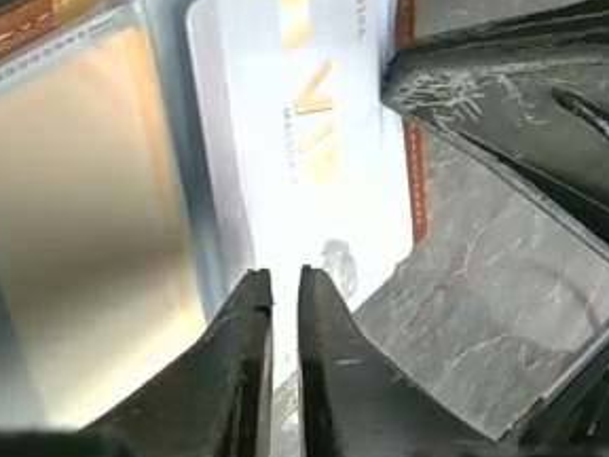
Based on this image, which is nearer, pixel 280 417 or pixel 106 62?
pixel 106 62

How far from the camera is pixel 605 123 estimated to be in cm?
17.8

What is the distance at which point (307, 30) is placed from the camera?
0.509ft

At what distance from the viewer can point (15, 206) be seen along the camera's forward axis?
0.389 ft

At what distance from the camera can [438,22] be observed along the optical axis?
0.213m

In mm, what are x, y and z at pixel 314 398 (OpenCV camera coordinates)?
(1, 19, 94)

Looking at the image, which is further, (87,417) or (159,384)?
(87,417)

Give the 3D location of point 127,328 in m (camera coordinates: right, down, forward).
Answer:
(-0.031, 0.018, 0.146)

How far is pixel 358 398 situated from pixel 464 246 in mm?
196

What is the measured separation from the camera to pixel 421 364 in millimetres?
284

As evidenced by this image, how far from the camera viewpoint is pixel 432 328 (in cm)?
28.1

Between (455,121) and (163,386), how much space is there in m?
0.110

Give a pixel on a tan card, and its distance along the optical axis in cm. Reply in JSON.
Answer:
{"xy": [28, 227], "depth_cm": 12.2}

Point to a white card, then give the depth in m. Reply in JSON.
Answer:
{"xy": [292, 100], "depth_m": 0.156}

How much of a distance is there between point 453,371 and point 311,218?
0.509 feet

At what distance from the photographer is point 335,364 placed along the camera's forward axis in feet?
0.330

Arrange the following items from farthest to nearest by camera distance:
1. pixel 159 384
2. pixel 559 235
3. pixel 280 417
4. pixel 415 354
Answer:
pixel 559 235 → pixel 415 354 → pixel 280 417 → pixel 159 384

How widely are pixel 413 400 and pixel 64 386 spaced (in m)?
0.071

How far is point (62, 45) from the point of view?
11.7cm
